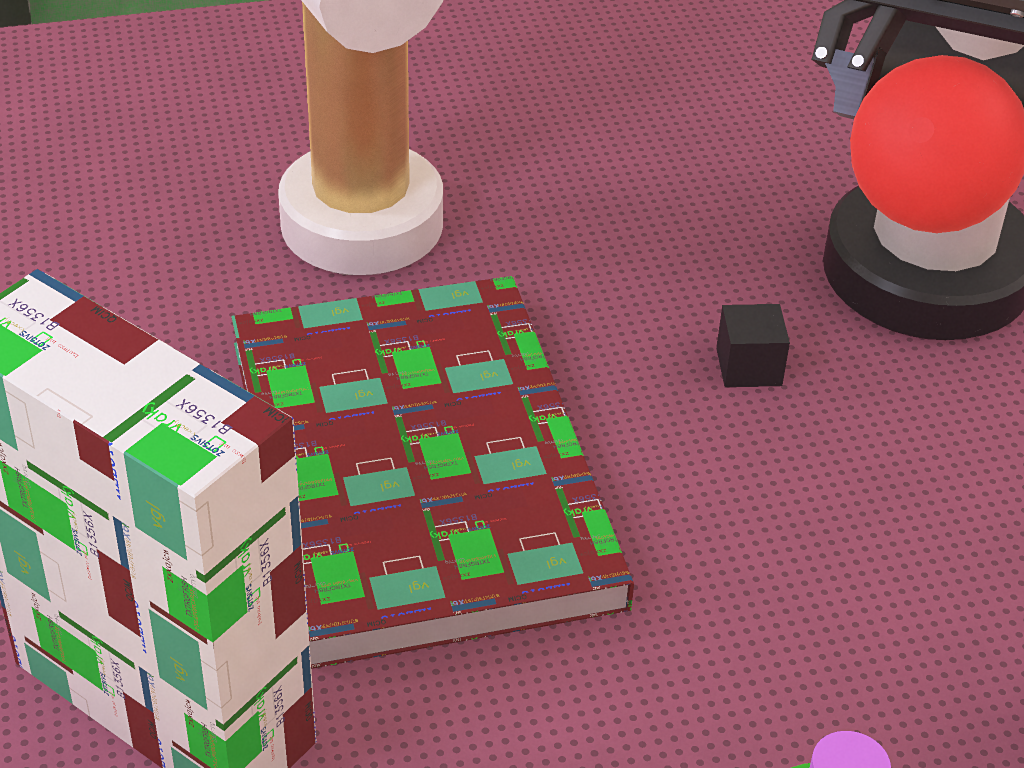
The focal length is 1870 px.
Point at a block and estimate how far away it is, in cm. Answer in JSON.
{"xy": [752, 345], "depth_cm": 107.4}
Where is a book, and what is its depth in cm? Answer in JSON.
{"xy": [432, 471], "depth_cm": 100.8}
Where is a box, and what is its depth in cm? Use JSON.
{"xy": [150, 538], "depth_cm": 76.3}
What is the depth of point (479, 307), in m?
1.107
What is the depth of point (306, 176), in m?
1.174
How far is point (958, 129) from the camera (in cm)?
67.4
